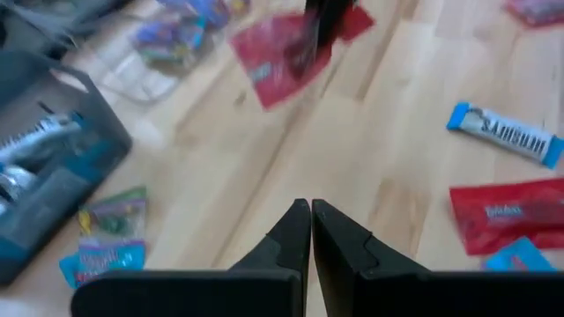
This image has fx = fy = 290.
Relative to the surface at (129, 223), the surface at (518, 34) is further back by 86 millimetres.
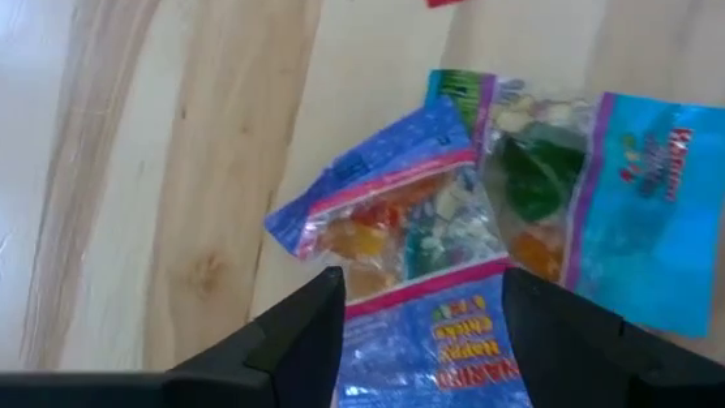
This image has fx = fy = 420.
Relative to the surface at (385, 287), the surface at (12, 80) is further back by 24 millimetres.
